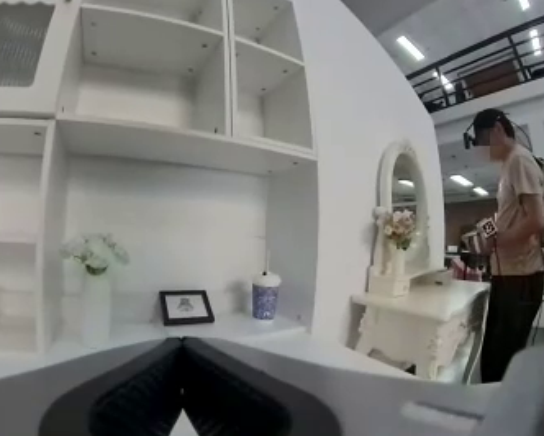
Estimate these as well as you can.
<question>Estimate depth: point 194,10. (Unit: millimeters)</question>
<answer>roughly 764 mm</answer>
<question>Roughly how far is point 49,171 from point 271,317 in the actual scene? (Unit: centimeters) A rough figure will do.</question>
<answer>roughly 70 cm</answer>
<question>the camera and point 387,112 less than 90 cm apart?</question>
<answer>no</answer>
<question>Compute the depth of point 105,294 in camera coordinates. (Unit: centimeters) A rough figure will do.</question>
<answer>roughly 44 cm</answer>
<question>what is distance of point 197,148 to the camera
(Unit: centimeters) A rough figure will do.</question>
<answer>roughly 61 cm</answer>
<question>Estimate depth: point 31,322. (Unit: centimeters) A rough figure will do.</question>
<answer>roughly 41 cm</answer>
